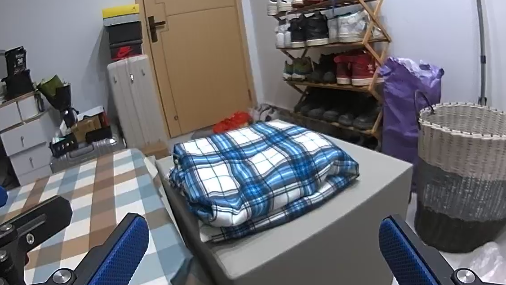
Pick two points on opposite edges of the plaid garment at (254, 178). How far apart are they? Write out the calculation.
Real size ≈ 23.6 cm
Edges: (185, 197), (346, 153)
Size in pixels = √((346 − 185)² + (197 − 153)²) = 167 px
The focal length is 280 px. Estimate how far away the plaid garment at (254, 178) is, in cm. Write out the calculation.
Depth = focal length × real size ÷ size in pixels = 280 × 23.6 ÷ 167 = 39.6 cm
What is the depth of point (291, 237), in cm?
32.1
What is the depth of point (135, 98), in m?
1.579
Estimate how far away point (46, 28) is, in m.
1.457
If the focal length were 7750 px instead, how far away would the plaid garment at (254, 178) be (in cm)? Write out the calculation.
Depth = focal length × real size ÷ size in pixels = 7750 × 23.6 ÷ 167 = 1095.2 cm
